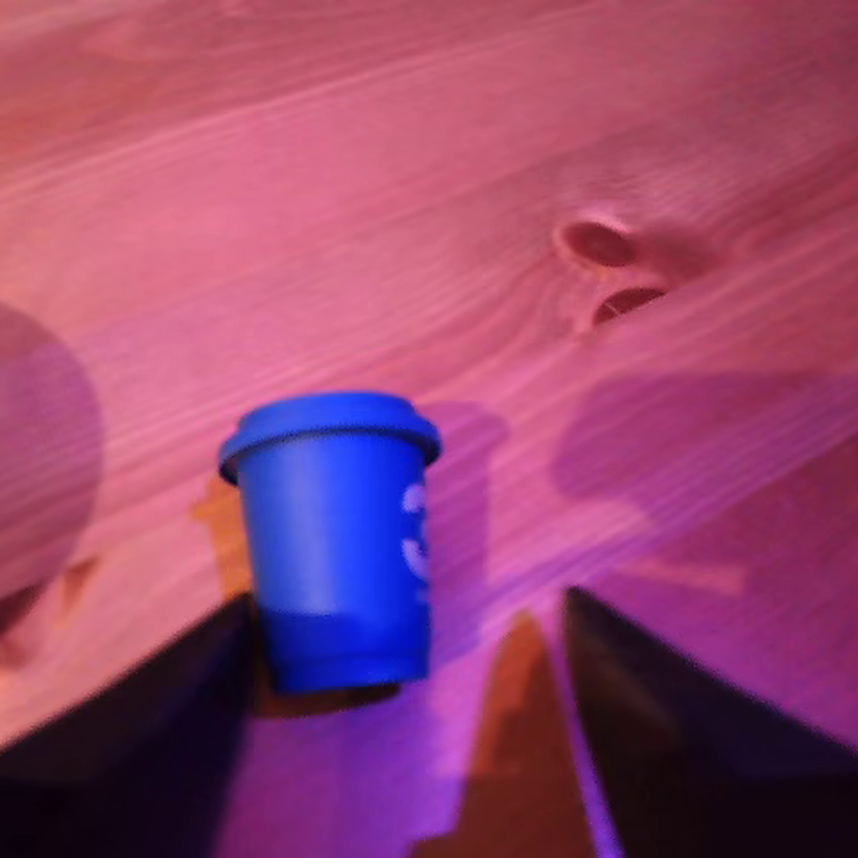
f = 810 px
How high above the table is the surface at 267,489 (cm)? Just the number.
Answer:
2.5
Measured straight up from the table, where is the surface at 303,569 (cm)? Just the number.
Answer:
2.5
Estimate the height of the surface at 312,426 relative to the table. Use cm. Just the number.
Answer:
3.3
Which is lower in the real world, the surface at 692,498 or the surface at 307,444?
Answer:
surface at 692,498
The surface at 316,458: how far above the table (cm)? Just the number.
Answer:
3.0
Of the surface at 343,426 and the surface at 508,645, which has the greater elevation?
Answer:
surface at 343,426
